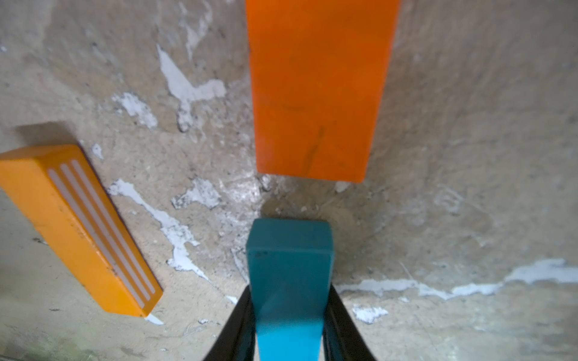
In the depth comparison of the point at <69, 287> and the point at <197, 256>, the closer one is the point at <197, 256>.
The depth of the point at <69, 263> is 3.7 in.
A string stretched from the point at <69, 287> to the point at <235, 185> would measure 6.2 in.
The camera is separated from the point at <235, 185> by 3.0 in.
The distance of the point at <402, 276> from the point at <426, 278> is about 0.4 in.
